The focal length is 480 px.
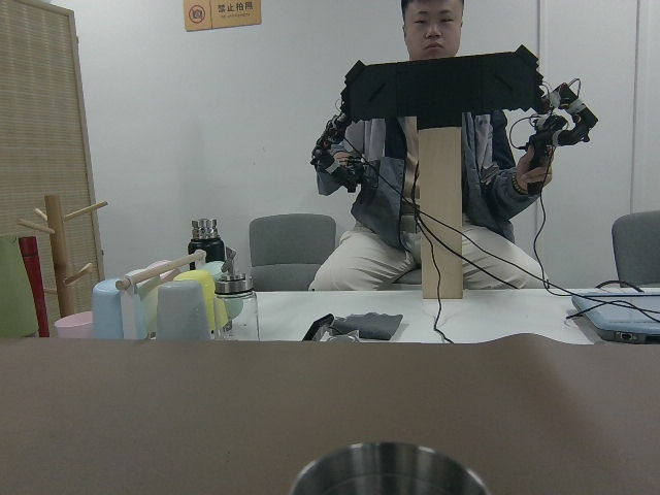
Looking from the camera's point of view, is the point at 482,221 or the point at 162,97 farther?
the point at 162,97

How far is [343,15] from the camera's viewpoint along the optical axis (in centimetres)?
231.9

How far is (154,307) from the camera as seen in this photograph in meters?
0.708

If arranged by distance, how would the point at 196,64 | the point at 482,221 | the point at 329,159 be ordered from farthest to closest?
1. the point at 196,64
2. the point at 482,221
3. the point at 329,159

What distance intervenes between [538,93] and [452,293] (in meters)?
0.483

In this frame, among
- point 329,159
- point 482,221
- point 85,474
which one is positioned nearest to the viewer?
point 85,474

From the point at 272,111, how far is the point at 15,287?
1.900m

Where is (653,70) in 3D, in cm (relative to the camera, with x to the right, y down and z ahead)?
(146.0, -81.3, 215.5)

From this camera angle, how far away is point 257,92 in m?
2.430

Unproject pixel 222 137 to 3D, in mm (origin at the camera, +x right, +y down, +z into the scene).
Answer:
(-563, -585, 2491)

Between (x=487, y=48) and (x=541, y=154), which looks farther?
(x=487, y=48)

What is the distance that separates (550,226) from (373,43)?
1.230 m

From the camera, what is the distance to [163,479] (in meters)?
0.315

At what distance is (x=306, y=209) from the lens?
2484 millimetres

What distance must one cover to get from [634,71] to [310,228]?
5.418 ft

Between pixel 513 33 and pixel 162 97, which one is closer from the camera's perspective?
pixel 513 33

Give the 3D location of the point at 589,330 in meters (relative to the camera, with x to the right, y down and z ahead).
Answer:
(0.466, 0.145, 0.863)

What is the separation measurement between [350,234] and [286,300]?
437mm

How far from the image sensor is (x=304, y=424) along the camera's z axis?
0.375m

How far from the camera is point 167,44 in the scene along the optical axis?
2.460 m

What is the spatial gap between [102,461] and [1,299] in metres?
0.474

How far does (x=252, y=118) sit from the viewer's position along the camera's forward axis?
8.052ft

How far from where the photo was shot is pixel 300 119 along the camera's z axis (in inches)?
95.28
